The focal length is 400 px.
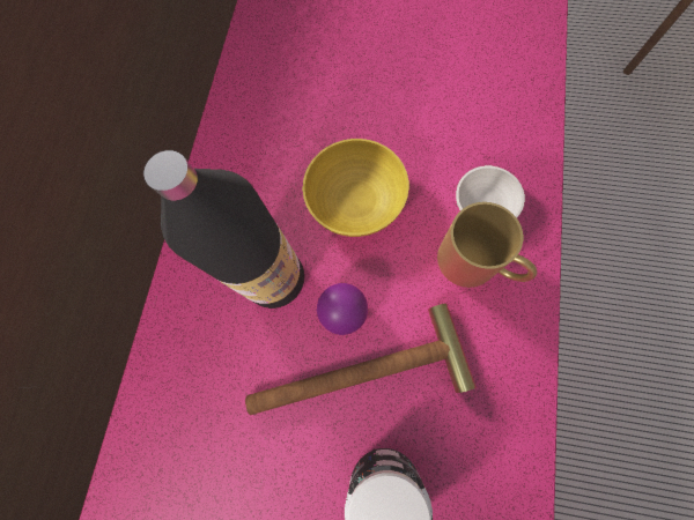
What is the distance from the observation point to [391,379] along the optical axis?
20.56 inches

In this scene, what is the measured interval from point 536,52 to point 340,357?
575 mm

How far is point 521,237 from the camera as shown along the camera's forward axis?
0.46 meters

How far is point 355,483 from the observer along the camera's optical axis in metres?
0.40

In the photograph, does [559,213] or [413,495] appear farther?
[559,213]

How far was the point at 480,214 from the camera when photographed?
0.50m

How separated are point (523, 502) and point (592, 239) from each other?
39.32 inches

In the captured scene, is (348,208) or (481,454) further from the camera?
(348,208)

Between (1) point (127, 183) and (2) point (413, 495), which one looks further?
(1) point (127, 183)

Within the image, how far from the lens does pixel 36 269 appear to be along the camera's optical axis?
53.5 centimetres

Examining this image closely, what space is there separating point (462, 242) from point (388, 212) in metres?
0.11

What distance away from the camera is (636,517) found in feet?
3.35

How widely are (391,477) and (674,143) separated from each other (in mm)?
1502

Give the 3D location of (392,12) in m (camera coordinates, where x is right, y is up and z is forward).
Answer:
(0.079, 0.427, 0.689)

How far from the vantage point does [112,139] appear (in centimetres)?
63.9

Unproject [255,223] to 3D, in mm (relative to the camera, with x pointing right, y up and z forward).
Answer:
(-77, 31, 339)

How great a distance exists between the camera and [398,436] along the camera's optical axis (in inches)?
19.79
